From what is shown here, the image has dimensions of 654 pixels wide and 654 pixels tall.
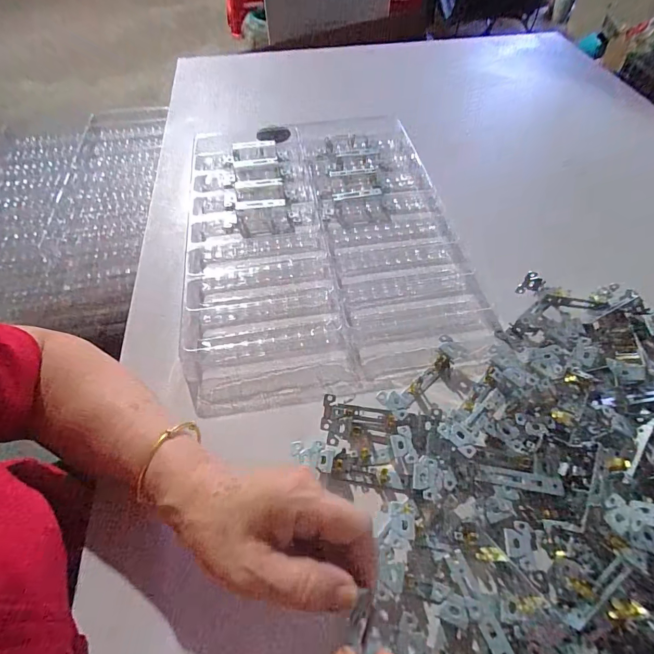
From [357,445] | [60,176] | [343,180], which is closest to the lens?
[357,445]

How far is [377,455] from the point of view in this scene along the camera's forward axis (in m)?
0.365

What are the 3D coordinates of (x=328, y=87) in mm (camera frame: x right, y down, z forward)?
(4, -699, 1131)

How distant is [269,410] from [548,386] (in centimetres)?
26.5

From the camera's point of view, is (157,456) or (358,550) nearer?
(358,550)

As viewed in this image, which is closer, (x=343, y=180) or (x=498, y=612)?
(x=498, y=612)

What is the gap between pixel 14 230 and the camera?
66.5 centimetres

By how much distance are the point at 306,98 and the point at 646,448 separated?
1213 mm

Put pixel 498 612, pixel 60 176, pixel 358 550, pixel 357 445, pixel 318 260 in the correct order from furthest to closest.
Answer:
pixel 60 176
pixel 318 260
pixel 357 445
pixel 498 612
pixel 358 550

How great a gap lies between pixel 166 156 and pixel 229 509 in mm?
606

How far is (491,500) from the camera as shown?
32.1 centimetres

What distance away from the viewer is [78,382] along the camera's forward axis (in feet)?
1.071

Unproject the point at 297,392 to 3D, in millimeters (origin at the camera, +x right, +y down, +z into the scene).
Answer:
(-30, 66, 405)

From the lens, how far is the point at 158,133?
32.63 inches

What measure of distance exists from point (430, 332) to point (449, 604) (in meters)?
0.250

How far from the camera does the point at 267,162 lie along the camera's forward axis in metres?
0.622

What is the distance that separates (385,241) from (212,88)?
112.2 cm

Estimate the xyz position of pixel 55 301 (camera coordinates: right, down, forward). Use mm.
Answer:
(-468, -45, 680)

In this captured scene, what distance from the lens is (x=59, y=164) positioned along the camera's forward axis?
2.604 ft

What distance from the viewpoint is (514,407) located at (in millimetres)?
380

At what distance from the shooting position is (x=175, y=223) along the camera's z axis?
558 mm

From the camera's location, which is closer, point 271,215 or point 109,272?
point 271,215

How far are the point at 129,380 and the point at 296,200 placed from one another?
36.2 cm
